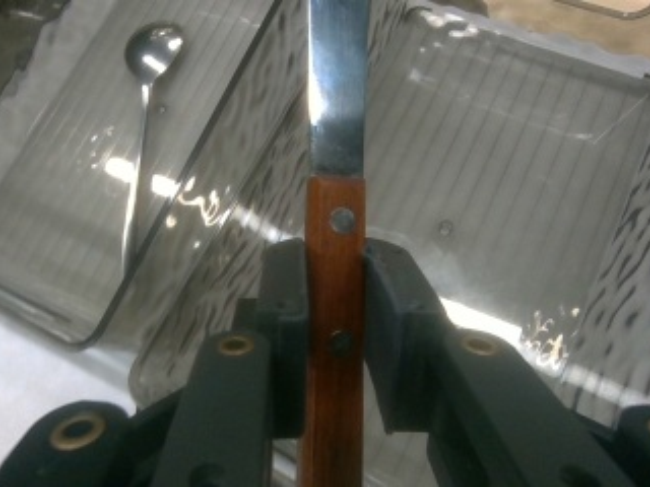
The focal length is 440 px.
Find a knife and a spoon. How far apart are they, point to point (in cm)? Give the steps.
Knife: at (332, 441), depth ≈ 8.3 cm
Spoon: at (153, 49), depth ≈ 28.1 cm
Offset in the image plane ≈ 18.8 cm
Depth offset = 28.1 - 8.3 = 19.8 cm
Distance = sqrt(offset in the image plane^2 + depth offset^2) = sqrt(18.8^2 + 19.8^2) = 27.3 cm
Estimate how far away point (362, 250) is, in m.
0.083
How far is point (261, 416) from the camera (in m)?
0.053
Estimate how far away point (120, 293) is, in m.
0.158
